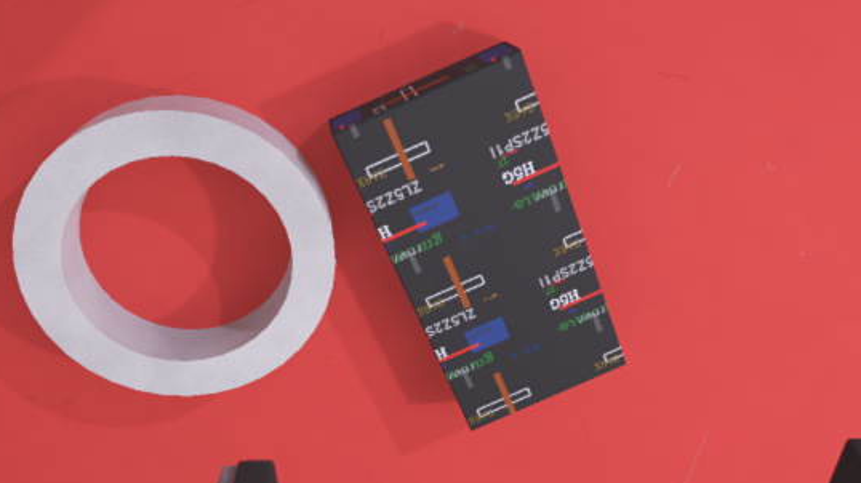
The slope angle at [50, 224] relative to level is 0 deg.
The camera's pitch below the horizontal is 66 deg.
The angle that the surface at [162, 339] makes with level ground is 90 deg.
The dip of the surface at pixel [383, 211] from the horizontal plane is 0 deg.
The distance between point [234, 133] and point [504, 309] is 12 centimetres.
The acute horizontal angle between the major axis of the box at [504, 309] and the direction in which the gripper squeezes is 69 deg.
